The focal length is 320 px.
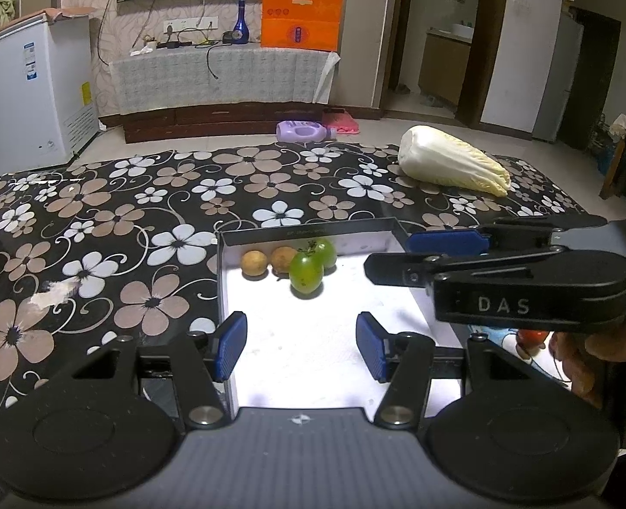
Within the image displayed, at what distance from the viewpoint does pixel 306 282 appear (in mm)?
268

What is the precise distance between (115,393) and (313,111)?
1.82 meters

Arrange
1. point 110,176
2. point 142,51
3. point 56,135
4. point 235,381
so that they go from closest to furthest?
point 235,381 → point 110,176 → point 56,135 → point 142,51

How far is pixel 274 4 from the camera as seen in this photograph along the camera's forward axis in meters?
1.24

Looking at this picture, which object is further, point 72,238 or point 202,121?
point 202,121

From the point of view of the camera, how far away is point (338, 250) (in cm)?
31.9

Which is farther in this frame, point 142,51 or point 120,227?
point 142,51

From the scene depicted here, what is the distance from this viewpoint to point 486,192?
0.48 meters

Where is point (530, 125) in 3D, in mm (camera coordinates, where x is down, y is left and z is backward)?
(-1258, -2181, -2497)

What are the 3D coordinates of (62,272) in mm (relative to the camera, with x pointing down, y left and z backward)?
(21, 263, -266)

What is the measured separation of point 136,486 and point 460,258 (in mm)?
149

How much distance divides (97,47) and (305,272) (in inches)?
85.70

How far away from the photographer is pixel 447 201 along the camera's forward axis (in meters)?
0.45

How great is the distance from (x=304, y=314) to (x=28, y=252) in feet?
1.11

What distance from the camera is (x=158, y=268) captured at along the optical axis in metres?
0.29

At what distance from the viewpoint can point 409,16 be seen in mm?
2586

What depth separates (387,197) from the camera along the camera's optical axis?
0.43 meters
